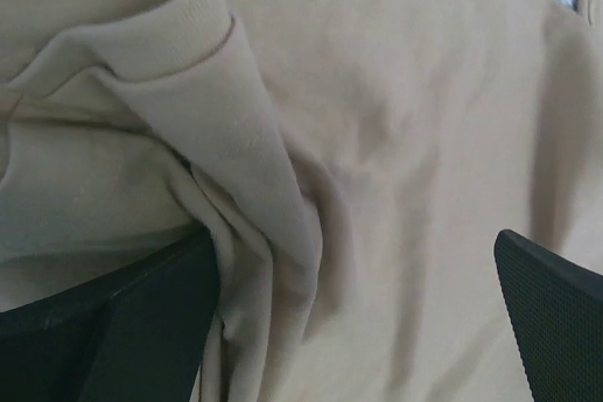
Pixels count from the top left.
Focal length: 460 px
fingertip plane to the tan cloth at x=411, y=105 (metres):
0.06
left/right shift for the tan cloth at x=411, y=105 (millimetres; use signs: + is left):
-21
